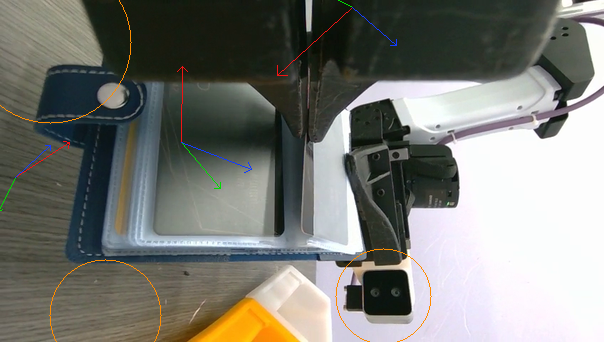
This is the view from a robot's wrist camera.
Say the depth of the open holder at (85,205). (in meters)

0.101m

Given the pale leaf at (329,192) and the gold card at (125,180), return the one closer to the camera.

the gold card

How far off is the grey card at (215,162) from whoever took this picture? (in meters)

0.120m

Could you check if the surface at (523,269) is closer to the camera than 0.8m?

yes

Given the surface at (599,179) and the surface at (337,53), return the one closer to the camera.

the surface at (337,53)

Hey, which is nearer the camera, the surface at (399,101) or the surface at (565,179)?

the surface at (399,101)

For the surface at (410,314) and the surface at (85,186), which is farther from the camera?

the surface at (410,314)

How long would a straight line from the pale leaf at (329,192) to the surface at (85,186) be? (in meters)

0.104m

